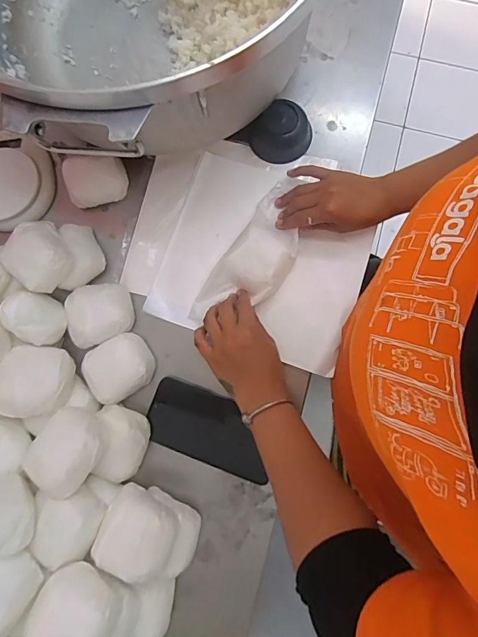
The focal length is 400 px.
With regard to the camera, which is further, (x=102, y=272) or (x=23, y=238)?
(x=102, y=272)

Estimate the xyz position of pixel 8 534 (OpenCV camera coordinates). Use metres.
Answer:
(-0.224, 0.200, 0.455)

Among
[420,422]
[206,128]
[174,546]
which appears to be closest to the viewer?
[420,422]

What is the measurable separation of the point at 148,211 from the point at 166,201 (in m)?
0.029

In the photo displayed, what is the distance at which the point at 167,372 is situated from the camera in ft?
1.853

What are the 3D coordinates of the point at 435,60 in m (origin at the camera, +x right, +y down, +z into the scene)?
(0.735, -0.969, 1.304)

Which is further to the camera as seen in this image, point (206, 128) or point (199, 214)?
point (199, 214)

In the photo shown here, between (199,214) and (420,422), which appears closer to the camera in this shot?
(420,422)

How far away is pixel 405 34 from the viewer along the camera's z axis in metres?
1.309

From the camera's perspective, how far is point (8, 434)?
1.675ft

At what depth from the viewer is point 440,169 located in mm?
438

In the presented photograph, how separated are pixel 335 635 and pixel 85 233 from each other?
49.1cm

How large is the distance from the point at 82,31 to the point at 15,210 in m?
0.289

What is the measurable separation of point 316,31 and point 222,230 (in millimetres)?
353

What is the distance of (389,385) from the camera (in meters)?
0.257

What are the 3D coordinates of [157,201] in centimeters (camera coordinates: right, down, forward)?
(-11.8, -17.8, 57.0)

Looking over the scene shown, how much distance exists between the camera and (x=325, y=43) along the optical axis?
1.819 feet

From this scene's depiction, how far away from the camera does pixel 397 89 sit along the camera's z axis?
4.360 ft

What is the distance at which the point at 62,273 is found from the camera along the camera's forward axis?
52.0cm

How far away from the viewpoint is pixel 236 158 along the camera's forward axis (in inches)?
22.27

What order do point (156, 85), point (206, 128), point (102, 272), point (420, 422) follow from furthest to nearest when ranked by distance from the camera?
point (102, 272) → point (206, 128) → point (156, 85) → point (420, 422)

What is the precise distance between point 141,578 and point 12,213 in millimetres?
470

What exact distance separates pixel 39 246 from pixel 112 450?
256 mm
